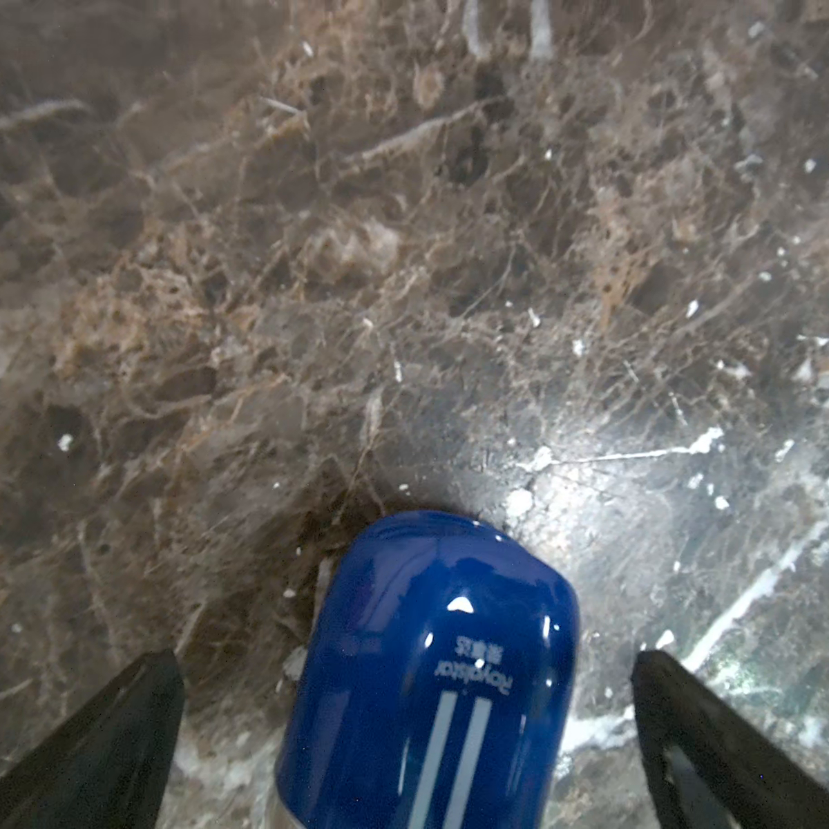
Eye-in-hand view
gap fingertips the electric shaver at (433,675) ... 0.012 meters
